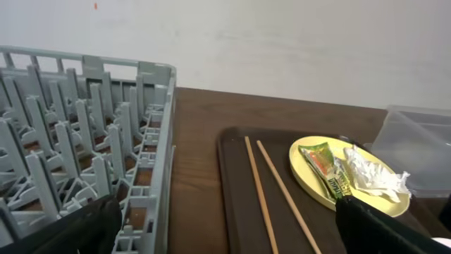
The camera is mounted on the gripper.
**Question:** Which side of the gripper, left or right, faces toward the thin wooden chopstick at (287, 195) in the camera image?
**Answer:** Right

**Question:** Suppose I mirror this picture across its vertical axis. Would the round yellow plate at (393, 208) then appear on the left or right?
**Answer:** Left

